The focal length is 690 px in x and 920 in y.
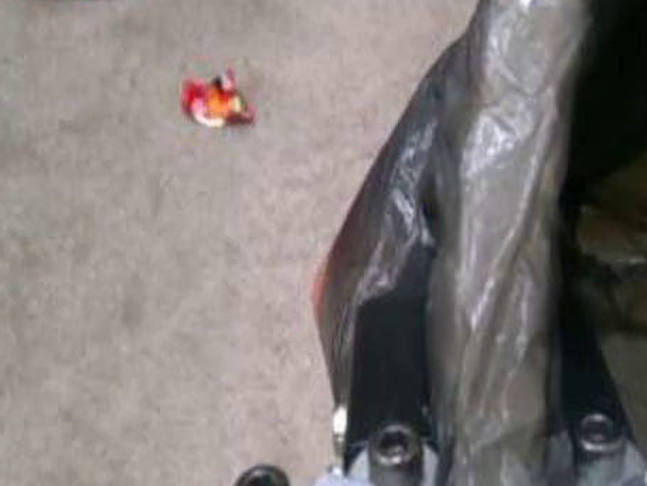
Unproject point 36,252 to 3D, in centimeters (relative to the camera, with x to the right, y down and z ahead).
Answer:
(-23.8, 0.7, 61.1)

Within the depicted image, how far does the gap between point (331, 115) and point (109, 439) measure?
1.095ft

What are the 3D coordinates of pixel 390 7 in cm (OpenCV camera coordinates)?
(8.3, -21.3, 84.4)

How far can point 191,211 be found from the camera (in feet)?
2.12

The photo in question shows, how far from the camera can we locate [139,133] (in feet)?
2.31

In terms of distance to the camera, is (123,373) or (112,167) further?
(112,167)

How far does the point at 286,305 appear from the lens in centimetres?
58.4

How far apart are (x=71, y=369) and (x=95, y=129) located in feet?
0.73

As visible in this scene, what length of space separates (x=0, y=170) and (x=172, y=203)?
6.13 inches

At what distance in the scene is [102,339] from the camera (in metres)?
0.56

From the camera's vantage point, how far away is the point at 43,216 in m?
0.64

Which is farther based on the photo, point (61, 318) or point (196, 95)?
point (196, 95)

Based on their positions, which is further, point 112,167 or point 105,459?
point 112,167

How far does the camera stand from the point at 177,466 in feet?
1.65

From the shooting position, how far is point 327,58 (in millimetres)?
783

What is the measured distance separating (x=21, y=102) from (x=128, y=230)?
18.1cm

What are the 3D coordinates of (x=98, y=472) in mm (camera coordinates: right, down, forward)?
(-154, 120, 501)

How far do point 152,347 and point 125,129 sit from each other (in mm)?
212

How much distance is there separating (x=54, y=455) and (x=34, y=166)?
241mm

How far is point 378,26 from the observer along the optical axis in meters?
0.82

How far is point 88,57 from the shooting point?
0.77m
